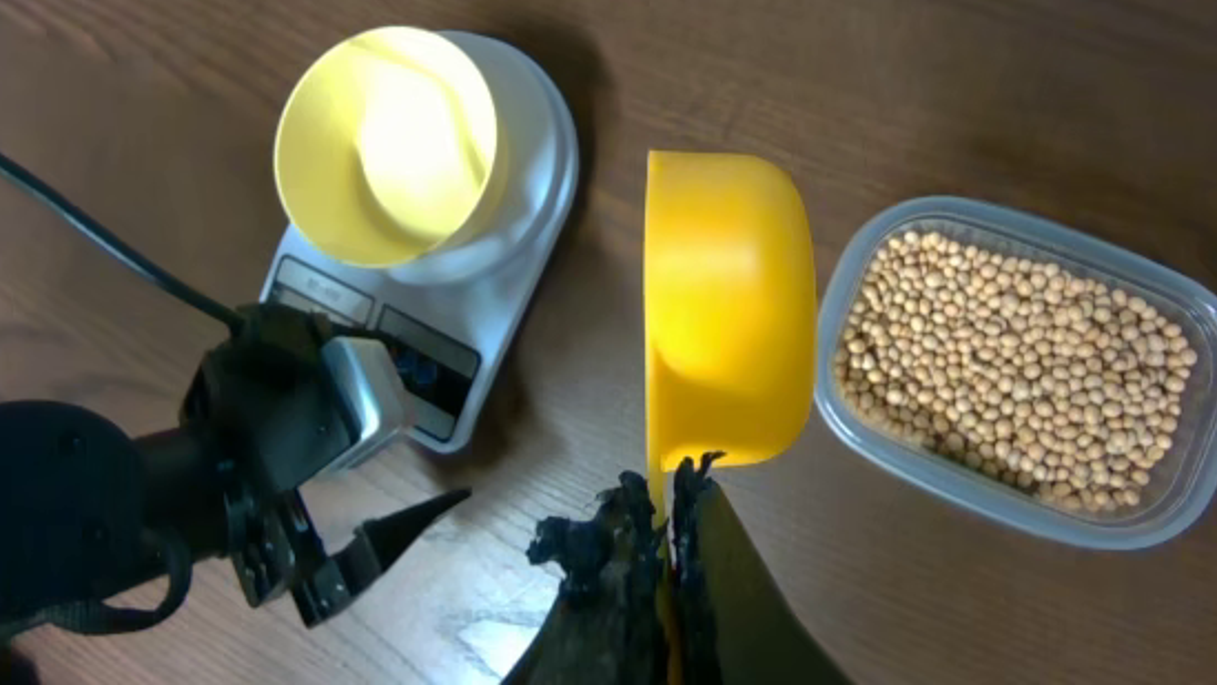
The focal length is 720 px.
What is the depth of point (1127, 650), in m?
0.334
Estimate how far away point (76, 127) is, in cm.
48.8
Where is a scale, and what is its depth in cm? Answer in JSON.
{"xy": [444, 300], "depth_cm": 39.6}
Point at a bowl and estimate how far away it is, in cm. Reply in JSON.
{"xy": [987, 227], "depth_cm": 30.7}
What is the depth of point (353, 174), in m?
0.389
